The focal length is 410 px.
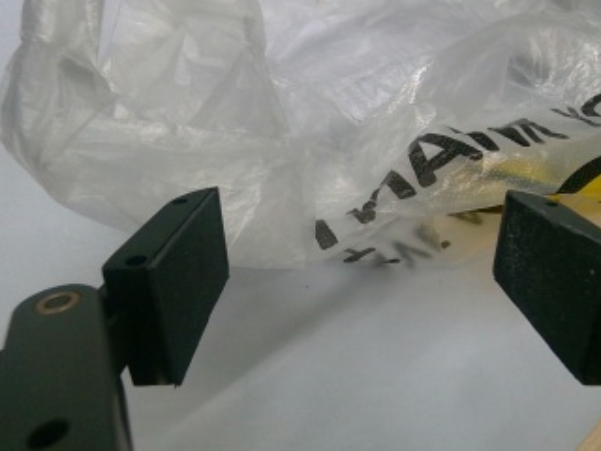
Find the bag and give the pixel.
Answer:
(331, 113)

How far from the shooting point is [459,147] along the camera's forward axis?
13.3 cm

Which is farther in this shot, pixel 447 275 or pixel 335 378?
pixel 447 275

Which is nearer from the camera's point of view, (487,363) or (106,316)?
(106,316)

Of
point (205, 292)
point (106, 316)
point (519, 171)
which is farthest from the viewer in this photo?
point (519, 171)

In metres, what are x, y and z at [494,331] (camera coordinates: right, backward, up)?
(0.077, -0.156, -0.042)

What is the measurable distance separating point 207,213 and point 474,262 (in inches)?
4.93

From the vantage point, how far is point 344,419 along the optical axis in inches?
5.36

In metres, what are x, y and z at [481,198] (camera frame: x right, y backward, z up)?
(0.063, -0.137, 0.009)

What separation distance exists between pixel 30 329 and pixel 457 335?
13.8cm

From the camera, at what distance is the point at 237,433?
133 millimetres

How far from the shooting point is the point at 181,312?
3.32 inches

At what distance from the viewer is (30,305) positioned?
7.4 cm

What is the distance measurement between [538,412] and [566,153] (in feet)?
0.306

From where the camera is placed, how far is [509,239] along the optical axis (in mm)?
95

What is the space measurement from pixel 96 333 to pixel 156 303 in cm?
1.2

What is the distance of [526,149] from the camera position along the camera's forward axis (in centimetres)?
13.4

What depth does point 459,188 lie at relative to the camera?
0.137 m
